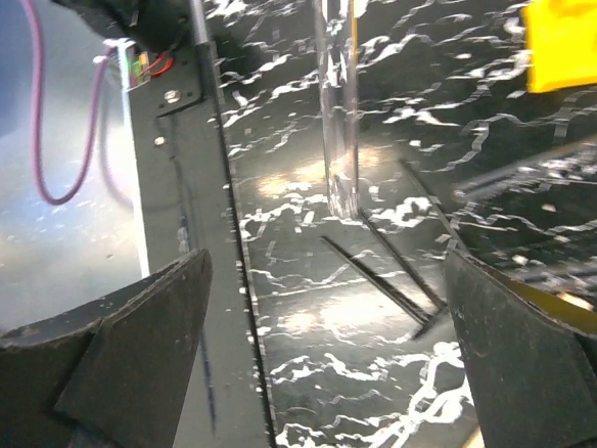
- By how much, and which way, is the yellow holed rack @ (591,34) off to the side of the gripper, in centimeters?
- Right: 21.2 centimeters
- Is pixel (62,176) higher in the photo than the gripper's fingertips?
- Yes
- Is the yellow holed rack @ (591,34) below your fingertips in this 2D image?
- No
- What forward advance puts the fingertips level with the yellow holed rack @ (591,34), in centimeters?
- 22.9 centimeters
